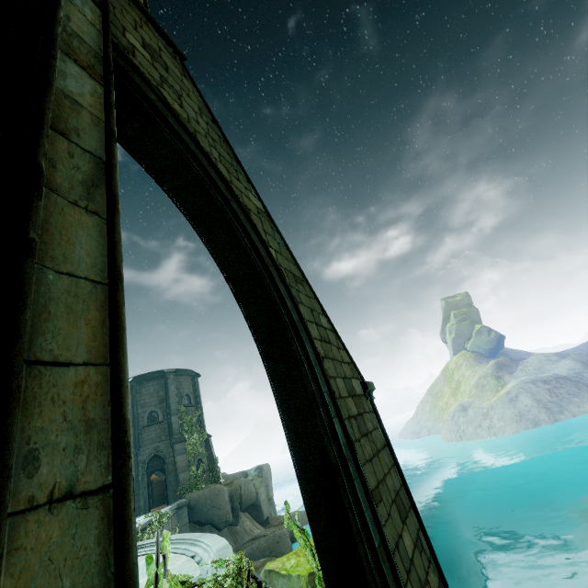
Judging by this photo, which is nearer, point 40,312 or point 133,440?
point 40,312

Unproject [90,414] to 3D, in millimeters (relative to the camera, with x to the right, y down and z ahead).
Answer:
(-903, 536, 1305)

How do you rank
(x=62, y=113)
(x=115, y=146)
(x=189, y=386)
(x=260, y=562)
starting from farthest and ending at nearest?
1. (x=189, y=386)
2. (x=260, y=562)
3. (x=115, y=146)
4. (x=62, y=113)

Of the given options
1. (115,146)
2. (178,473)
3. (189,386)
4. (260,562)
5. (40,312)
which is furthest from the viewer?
(189,386)

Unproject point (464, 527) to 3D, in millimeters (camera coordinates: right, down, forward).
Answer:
(15597, 21399, 26906)

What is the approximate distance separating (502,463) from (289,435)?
1436 inches

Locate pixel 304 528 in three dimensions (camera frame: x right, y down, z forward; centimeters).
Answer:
(14, 305, 382)

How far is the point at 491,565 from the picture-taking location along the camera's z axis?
2348cm

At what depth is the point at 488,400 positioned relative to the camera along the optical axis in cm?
3950

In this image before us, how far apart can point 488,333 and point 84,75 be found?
72.5 m

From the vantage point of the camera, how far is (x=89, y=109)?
2279mm

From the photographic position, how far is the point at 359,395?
514 centimetres

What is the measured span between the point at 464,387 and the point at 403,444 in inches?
678

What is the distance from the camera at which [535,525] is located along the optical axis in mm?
22953

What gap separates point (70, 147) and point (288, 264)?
3.47 meters

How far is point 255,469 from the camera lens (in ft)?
95.0

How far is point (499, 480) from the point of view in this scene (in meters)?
28.4

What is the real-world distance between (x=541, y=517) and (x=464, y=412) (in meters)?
17.9

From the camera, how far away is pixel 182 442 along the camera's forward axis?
22.8 m

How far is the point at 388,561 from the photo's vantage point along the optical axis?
10.9ft

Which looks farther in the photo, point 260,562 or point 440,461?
point 440,461

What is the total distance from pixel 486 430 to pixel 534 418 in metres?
5.39

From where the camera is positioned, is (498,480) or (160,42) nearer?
(160,42)
